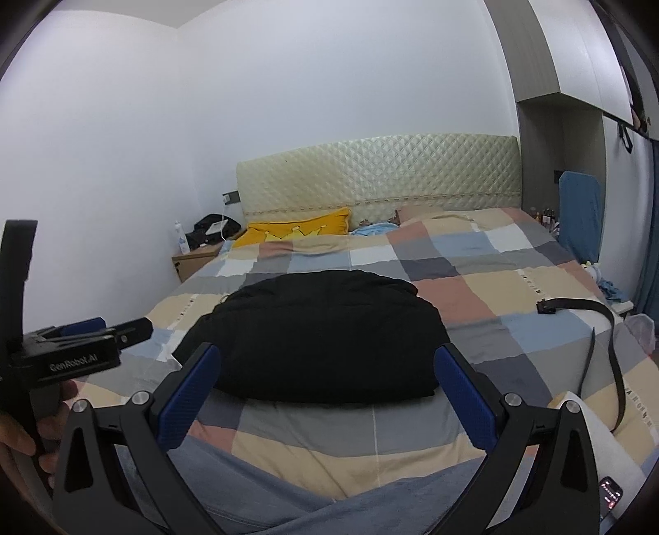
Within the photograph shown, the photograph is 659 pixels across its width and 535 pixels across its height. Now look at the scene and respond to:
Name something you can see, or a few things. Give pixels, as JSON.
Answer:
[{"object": "black belt", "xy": [613, 347]}, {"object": "phone", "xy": [611, 496]}]

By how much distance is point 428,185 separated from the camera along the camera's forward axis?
125.7cm

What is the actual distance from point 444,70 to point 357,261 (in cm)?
127.6

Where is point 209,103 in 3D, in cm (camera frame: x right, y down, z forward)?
(-83.6, -120.3, 138.5)

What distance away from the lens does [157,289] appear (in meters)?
1.365

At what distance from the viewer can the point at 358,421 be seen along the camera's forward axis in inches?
14.94

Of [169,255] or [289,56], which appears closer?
[289,56]

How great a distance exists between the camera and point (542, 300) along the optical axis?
0.523 metres

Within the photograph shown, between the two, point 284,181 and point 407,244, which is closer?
point 407,244

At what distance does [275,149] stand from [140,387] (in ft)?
4.818

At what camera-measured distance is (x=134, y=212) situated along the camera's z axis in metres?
1.186

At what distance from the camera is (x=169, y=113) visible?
1.335 m

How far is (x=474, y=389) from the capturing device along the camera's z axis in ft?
0.245

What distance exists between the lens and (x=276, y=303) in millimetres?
503

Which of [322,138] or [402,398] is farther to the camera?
[322,138]

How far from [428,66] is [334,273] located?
55.58 inches

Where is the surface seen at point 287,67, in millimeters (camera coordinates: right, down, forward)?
(-243, -1281, 1199)

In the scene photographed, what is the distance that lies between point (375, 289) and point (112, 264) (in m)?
1.391
